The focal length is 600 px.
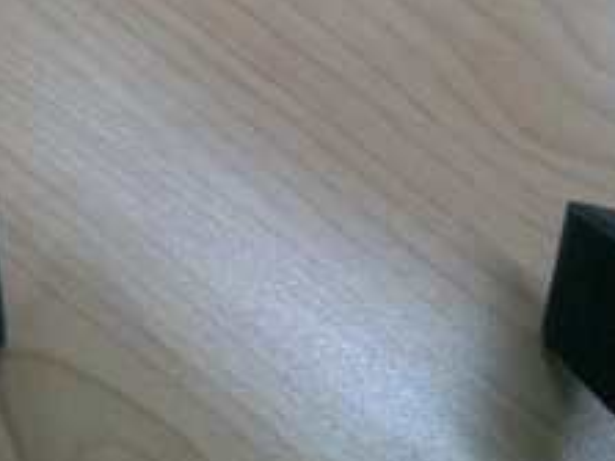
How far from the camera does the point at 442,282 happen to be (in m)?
0.108

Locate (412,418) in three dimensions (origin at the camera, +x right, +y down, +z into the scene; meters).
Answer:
(0.016, 0.029, 0.099)

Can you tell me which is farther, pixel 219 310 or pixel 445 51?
pixel 445 51

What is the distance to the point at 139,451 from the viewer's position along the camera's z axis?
91 mm

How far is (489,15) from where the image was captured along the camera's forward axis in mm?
133

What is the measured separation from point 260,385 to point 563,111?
0.080m

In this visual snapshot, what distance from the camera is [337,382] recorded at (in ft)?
0.326

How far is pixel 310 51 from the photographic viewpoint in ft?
0.406

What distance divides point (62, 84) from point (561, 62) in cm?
10.3

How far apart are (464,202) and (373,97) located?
2.7 cm

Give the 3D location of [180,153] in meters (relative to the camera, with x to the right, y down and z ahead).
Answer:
(-0.024, -0.015, 0.111)

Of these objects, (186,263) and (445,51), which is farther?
(445,51)

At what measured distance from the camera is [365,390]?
10.0cm

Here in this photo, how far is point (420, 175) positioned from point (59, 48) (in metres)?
0.077

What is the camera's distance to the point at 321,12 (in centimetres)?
12.8

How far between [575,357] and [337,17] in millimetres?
79

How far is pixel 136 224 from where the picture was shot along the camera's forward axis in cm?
10.4

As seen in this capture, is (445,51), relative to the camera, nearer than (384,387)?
No

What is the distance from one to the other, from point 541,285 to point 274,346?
0.048m

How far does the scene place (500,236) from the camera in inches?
4.46

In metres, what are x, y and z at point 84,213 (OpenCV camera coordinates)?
(-0.040, -0.003, 0.104)
